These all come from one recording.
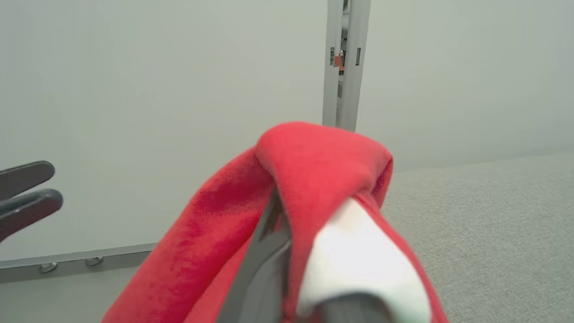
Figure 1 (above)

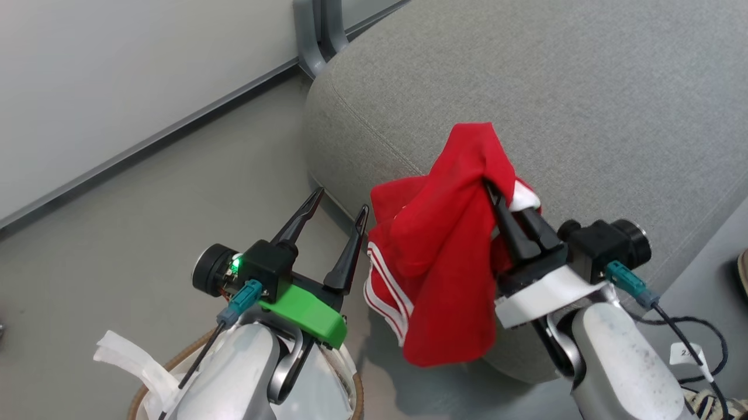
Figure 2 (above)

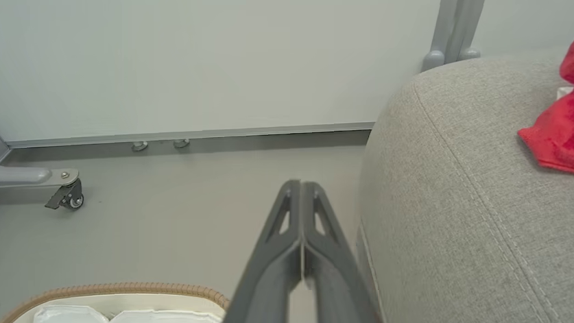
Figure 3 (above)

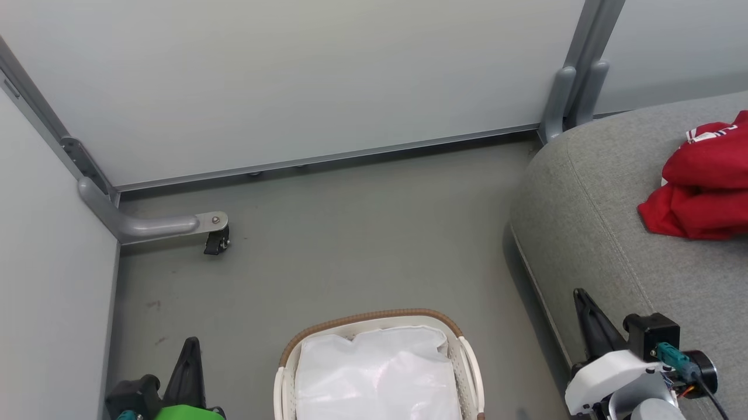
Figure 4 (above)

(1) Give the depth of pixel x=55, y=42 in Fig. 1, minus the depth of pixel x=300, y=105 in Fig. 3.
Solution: -15.3 centimetres
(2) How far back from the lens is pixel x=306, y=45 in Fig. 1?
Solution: approx. 65.5 centimetres
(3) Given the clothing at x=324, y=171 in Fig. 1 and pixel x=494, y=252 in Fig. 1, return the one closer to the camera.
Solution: the clothing at x=324, y=171 in Fig. 1
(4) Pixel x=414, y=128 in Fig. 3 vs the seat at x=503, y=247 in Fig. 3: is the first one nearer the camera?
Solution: no
